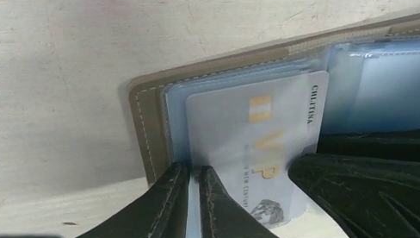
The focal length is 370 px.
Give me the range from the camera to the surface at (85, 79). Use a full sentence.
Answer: Relative to the camera, the surface at (85, 79) sits at a depth of 11.6 cm.
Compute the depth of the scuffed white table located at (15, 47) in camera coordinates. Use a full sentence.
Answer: The depth at the scuffed white table located at (15, 47) is 10.3 cm.
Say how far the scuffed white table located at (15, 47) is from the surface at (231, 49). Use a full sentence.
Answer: The vector from the scuffed white table located at (15, 47) to the surface at (231, 49) has a length of 6.8 cm.
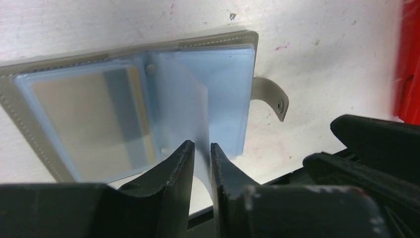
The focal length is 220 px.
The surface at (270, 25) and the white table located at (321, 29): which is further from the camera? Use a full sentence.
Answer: Of the surface at (270, 25) and the white table located at (321, 29), the one sitting further away is the white table located at (321, 29).
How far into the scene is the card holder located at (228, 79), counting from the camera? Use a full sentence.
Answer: The distance from the camera to the card holder located at (228, 79) comes out to 14.4 cm.
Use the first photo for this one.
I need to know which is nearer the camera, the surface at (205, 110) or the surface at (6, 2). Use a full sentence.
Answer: Depth-wise, of the surface at (205, 110) and the surface at (6, 2), the nearer is the surface at (6, 2).
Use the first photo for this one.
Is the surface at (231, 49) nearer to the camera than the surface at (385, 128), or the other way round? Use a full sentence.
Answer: Of the surface at (385, 128) and the surface at (231, 49), the camera is closer to the surface at (231, 49).
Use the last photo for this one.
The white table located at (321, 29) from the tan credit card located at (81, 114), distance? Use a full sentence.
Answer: The distance from the white table located at (321, 29) to the tan credit card located at (81, 114) is 20.2 cm.
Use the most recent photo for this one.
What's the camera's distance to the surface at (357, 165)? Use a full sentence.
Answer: Measured from the camera, the surface at (357, 165) is 9.8 cm away.
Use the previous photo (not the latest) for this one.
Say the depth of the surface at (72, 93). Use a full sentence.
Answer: The z-distance from the camera to the surface at (72, 93) is 11.8 cm.
